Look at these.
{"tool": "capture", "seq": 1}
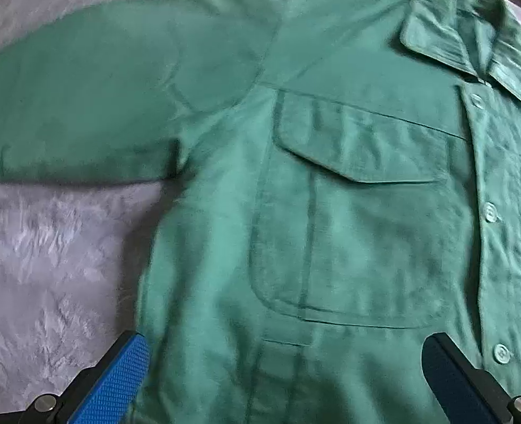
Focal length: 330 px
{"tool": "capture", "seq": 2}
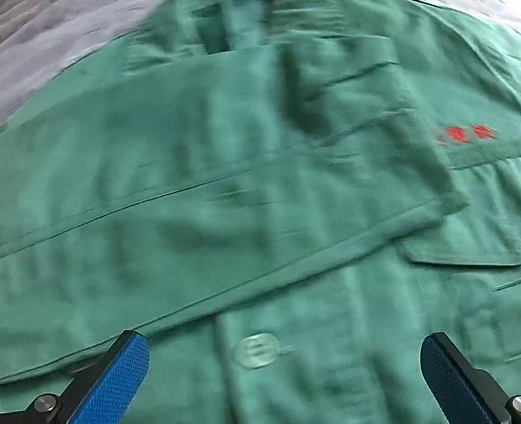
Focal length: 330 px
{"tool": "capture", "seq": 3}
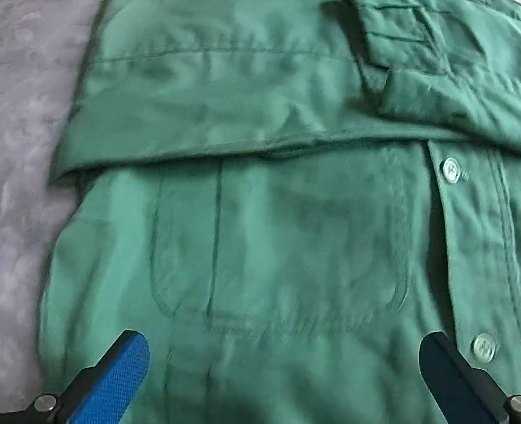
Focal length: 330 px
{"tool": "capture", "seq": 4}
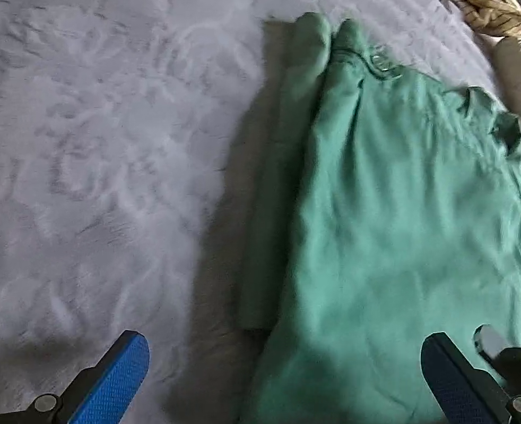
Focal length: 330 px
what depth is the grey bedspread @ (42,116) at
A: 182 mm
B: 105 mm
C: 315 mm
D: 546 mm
B: 105 mm
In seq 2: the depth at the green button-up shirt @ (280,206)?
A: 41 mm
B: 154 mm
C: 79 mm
B: 154 mm
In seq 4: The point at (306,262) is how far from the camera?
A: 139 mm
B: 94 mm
A: 139 mm
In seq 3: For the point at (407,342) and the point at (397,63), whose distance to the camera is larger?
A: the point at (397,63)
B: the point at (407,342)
A: the point at (397,63)
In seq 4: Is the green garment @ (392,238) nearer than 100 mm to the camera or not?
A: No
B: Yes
A: No
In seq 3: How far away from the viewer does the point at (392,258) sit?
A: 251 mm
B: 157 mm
B: 157 mm
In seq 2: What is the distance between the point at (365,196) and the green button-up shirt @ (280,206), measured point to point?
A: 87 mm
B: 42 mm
B: 42 mm
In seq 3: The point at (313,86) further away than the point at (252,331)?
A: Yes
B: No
A: Yes
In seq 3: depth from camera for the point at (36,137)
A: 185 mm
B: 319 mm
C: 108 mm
A: 185 mm
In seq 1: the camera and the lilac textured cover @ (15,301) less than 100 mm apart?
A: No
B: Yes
A: No
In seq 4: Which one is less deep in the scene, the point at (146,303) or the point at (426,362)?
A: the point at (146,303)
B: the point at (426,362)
B: the point at (426,362)
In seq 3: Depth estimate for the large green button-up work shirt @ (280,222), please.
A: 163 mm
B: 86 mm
A: 163 mm
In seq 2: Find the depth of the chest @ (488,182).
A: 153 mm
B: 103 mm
A: 153 mm
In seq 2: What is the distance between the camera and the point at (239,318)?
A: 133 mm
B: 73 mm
A: 133 mm
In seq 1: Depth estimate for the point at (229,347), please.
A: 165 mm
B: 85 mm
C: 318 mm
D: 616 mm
A: 165 mm
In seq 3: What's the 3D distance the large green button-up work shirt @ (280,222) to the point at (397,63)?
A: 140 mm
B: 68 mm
A: 140 mm
